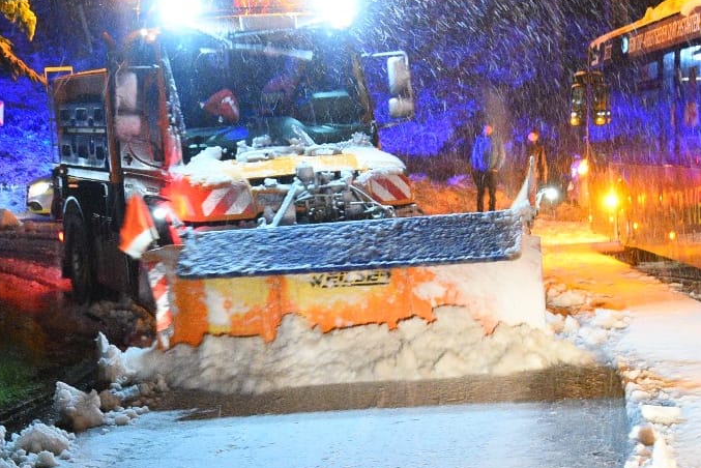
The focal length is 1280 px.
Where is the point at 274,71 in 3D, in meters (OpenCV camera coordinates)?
(-0.79, -1.67, 13.33)

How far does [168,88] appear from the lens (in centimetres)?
1263

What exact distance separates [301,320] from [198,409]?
1408mm

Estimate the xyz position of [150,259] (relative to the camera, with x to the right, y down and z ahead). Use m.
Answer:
(-1.67, 0.21, 10.61)

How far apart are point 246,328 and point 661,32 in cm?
872

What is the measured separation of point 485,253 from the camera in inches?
420

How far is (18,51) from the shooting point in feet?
146

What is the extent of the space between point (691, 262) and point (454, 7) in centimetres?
2817

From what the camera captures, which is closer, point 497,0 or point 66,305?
point 66,305

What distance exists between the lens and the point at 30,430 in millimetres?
8261

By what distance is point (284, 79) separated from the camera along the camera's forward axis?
13360 millimetres

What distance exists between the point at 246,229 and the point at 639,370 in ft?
11.4

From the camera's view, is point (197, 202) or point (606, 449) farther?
point (197, 202)

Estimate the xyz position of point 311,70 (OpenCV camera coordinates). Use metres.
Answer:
(-0.42, -1.70, 13.50)

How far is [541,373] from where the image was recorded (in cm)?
1008

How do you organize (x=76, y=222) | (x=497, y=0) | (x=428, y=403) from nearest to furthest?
1. (x=428, y=403)
2. (x=76, y=222)
3. (x=497, y=0)

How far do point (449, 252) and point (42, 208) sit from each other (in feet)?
59.1

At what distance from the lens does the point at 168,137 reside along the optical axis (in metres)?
12.3

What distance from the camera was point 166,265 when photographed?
413 inches

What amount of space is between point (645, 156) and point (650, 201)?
65 cm

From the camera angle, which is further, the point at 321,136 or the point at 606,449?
the point at 321,136

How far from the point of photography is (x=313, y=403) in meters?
9.46

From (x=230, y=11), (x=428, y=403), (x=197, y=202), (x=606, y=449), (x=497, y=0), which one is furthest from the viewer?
(x=497, y=0)
